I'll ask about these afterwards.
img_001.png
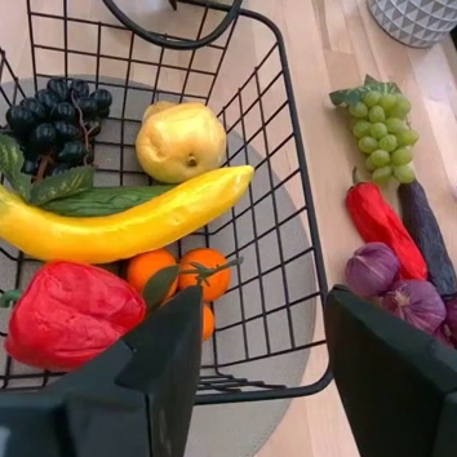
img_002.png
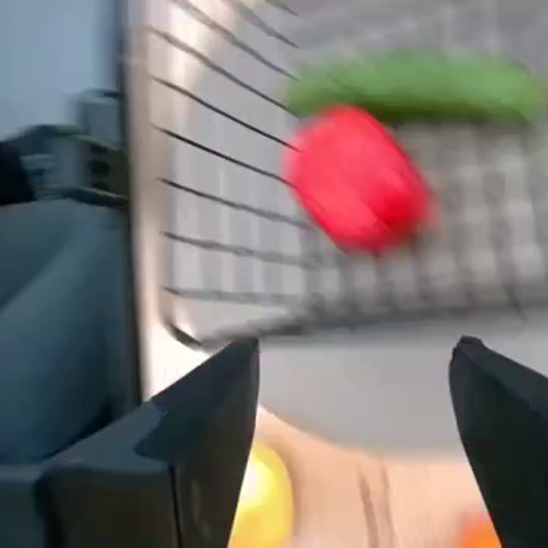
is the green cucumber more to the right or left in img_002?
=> right
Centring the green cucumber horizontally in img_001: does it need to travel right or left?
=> right
